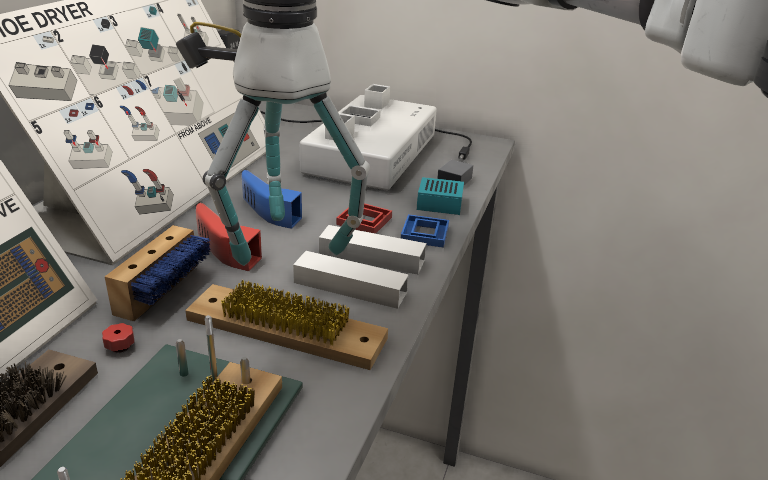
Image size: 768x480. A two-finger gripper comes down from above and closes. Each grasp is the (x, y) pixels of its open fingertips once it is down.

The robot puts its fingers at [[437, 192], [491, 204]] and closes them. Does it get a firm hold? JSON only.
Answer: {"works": false, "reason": "finger_hits_object"}

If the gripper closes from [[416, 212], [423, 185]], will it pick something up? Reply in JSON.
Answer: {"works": true}

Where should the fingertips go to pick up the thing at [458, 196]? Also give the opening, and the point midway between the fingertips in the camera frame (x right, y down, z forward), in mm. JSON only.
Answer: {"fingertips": [[411, 197], [468, 204]], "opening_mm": 84, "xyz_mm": [83, -58, 963]}

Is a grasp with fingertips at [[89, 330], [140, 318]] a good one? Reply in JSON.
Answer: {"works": false, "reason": "misses"}

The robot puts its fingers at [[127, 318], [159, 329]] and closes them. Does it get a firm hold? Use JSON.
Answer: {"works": false, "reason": "misses"}

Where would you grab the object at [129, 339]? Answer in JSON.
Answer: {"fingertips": [[92, 350], [145, 338]]}

